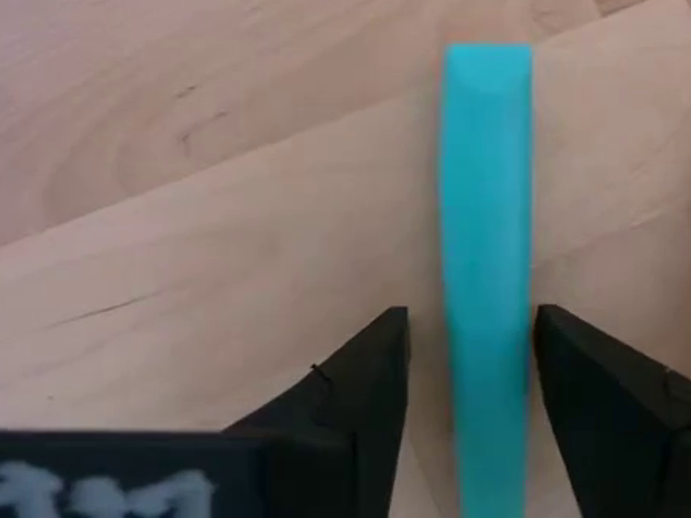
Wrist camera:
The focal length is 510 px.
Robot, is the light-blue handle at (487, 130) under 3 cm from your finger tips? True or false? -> false
